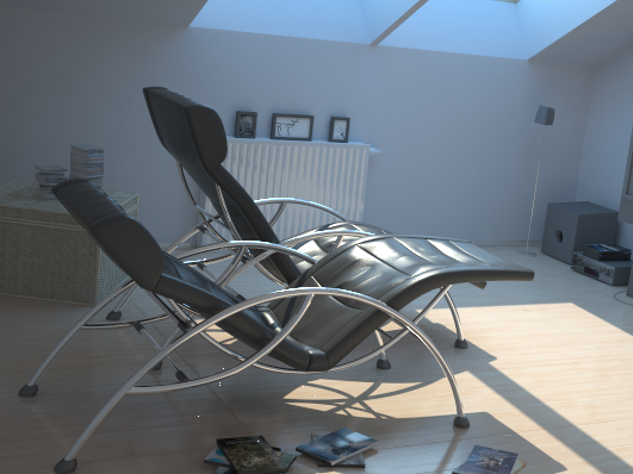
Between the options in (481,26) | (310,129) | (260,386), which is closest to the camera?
(260,386)

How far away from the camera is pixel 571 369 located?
5.59 m

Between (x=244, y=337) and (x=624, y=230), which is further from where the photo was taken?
(x=624, y=230)

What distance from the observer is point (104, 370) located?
5.01 meters

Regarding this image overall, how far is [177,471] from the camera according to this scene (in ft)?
13.3

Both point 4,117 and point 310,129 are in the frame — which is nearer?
point 4,117

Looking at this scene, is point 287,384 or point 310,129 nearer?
point 287,384

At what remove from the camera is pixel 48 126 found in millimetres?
6837

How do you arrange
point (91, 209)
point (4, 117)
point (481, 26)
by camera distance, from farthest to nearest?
point (481, 26), point (4, 117), point (91, 209)

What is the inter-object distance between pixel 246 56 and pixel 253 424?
3378 millimetres

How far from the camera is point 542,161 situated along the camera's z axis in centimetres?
846

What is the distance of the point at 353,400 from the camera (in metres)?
4.90

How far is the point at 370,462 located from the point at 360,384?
890 millimetres

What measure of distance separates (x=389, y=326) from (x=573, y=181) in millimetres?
3252

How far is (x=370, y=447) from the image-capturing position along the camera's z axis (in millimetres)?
4347

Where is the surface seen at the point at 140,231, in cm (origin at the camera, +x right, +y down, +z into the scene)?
(-63, -2, 391)

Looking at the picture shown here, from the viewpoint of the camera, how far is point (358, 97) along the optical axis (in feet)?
25.1

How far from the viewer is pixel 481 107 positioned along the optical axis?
319 inches

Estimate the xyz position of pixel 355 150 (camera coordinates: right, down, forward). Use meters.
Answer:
(0.29, -0.62, 7.61)

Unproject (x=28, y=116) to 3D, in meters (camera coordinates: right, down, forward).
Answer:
(-1.77, -0.75, 6.77)

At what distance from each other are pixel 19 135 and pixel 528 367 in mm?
3460

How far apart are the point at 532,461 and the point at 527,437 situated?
0.25m

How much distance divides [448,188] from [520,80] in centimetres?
103
